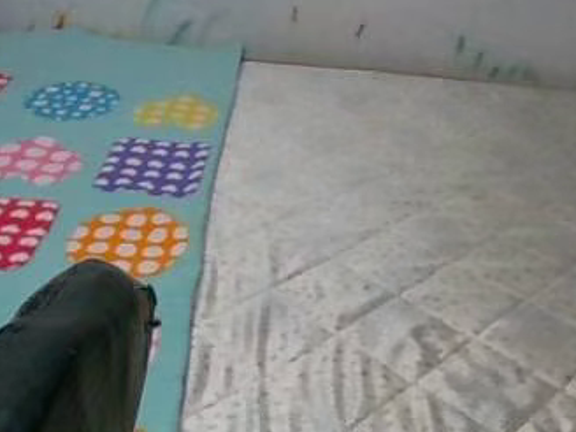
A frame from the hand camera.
Operator: What distance separates the spot at <511, 62> from the camera, in cm?
Robot: 130.8
Operator: Does the spot at <468, 190> lie farther from the camera than the spot at <241, 401>?
Robot: Yes
Operator: Estimate, in the real 3D scene, the distance from the spot at <418, 160> to the spot at <215, 27>. Measure in cm.
Robot: 49.0
Operator: So how far away from us is the spot at <420, 313> in this picture, in cm?
Robot: 71.5
Operator: Give me the difference in range between the spot at <215, 27> and the spot at <418, 160>, the first being farther. Measure in cm.
Robot: 28.6
Operator: Quick one: depth of the spot at <366, 192>, in cm?
Robot: 92.1
